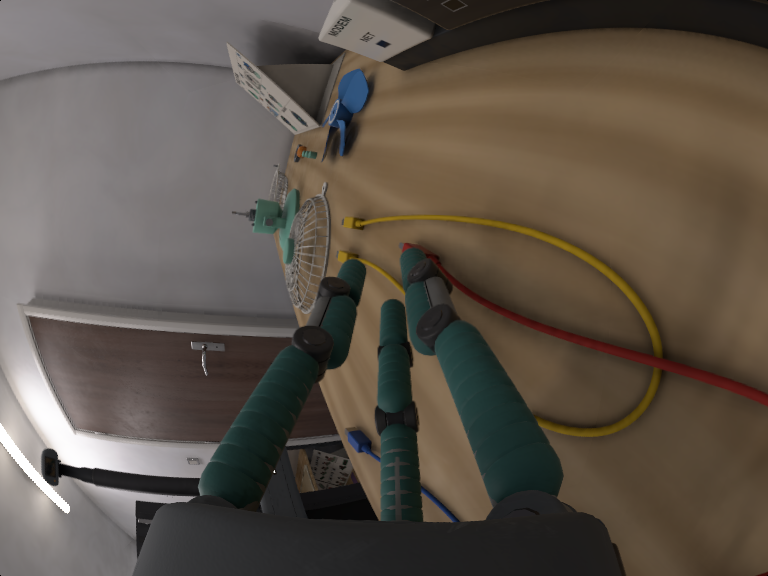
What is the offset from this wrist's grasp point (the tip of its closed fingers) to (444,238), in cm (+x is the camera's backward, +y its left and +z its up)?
(-3.1, -4.1, 3.6)

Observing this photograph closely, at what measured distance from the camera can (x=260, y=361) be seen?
1.213 meters

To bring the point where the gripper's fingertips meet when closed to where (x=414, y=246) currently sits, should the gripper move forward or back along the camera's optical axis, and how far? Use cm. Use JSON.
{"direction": "forward", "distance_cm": 4.0}

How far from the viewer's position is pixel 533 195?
0.134m

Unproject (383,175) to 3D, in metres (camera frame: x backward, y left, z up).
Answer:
(-0.286, 0.001, 0.117)

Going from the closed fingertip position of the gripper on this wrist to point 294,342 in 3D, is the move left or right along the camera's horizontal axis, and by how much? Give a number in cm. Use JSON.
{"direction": "left", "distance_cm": 3.2}

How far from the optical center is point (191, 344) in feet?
3.367

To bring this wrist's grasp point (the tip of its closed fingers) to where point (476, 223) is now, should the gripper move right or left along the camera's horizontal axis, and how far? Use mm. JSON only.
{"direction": "right", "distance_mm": 55}

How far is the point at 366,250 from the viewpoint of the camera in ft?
1.007

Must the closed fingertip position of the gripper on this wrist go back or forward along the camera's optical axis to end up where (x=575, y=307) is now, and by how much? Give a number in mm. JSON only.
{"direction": "back", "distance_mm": 55}

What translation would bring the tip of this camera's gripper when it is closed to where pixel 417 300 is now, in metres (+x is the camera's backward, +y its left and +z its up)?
(0.054, -0.012, -0.004)

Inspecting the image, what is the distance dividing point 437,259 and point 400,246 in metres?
0.035

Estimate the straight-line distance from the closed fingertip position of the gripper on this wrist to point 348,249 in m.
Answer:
0.197

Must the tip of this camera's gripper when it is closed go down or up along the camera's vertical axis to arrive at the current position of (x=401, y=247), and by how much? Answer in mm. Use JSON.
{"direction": "up", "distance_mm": 32}

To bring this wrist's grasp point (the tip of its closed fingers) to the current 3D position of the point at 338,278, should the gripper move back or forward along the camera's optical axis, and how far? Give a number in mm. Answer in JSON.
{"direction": "back", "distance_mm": 26}

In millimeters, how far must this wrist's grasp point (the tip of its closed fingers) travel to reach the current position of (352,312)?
45

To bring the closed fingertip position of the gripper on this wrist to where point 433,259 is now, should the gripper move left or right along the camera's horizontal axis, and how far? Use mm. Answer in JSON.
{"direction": "right", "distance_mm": 32}

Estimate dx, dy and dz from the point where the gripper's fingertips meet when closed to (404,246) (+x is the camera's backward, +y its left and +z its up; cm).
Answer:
(-4.6, -1.4, 3.2)
